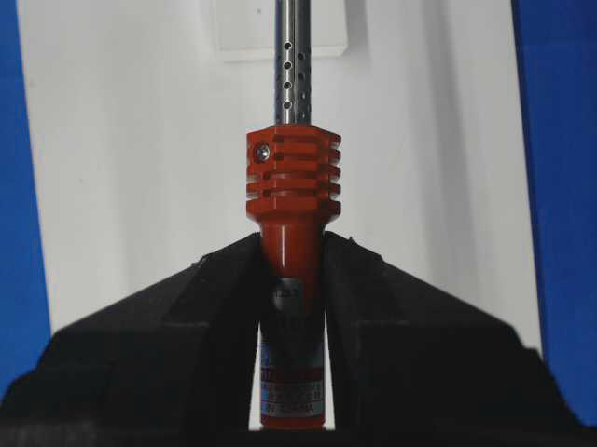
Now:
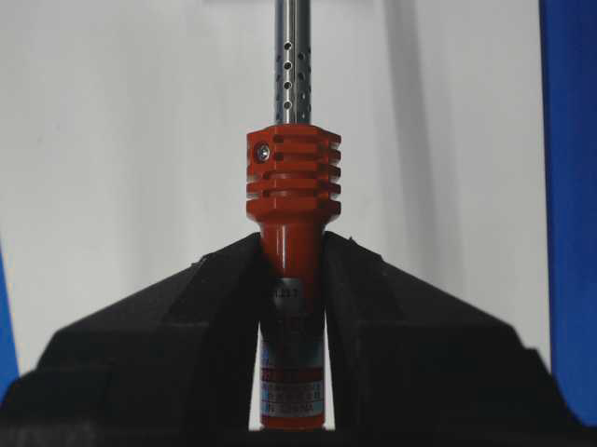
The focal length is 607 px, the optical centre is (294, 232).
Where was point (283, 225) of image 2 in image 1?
moved
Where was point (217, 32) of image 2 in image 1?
[240, 89]
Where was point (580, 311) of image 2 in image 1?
[572, 335]
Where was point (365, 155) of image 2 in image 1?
[370, 193]
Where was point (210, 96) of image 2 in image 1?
[233, 144]
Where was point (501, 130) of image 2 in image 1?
[491, 171]
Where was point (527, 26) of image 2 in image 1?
[510, 80]
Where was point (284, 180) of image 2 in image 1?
moved
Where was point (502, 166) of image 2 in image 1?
[493, 202]
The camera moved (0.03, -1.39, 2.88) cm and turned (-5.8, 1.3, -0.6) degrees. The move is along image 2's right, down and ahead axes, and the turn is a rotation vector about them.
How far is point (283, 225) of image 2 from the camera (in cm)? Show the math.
Same point in image 1: it moved, so can't triangulate
Estimated depth ≈ 14.7 cm
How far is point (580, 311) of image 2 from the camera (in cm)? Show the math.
Same point in image 1: (572, 335)
Lens distortion: small
With the camera's turn undone = (572, 335) rotated by (5.8, -1.3, 0.6) degrees = (552, 275)
Parallax in y = 275 - 311 = -36 px
Pixels from centre = 275 - 232 = 43 px
Depth = (focal length * move down - pixels from centre * move ahead) / parallax = (607 * (-1.39) - 43 * 2.88) / (-36) = (-843.73 - 123.84) / (-36) = -967.57 / (-36) = 26.9 cm
